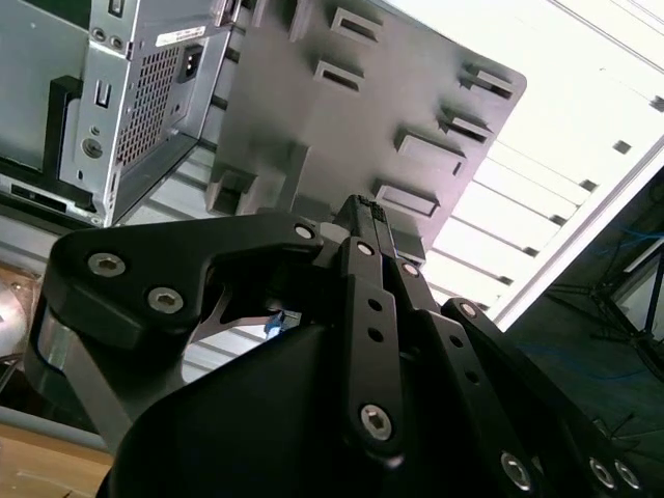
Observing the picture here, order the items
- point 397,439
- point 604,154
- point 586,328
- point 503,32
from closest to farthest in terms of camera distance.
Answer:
1. point 397,439
2. point 503,32
3. point 604,154
4. point 586,328

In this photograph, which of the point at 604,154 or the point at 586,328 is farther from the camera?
the point at 586,328

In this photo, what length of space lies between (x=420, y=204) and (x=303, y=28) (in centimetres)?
17.2

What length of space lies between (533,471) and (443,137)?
0.308 metres

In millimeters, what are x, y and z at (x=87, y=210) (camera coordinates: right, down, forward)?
(-124, -19, 207)

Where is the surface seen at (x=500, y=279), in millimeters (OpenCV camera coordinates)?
(177, 34, 428)

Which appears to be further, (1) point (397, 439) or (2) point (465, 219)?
(2) point (465, 219)

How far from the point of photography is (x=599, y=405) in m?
1.723

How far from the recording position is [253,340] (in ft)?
1.580

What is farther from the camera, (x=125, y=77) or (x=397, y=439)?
(x=125, y=77)

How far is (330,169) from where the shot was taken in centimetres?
36.0

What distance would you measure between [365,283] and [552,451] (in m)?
0.053

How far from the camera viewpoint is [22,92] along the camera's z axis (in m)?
0.187

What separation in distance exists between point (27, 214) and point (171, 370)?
18.9 centimetres

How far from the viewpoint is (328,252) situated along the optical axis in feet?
0.420

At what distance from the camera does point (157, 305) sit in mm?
73

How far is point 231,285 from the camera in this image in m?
0.106

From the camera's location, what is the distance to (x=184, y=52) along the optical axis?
270mm

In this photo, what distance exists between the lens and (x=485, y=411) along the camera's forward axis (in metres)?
0.076

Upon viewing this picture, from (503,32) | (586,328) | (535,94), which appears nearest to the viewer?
(503,32)

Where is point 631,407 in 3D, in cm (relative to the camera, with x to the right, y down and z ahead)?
(127.5, 68.2, 172.5)

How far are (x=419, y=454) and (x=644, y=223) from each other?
1.557 metres

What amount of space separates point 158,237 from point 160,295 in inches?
0.71
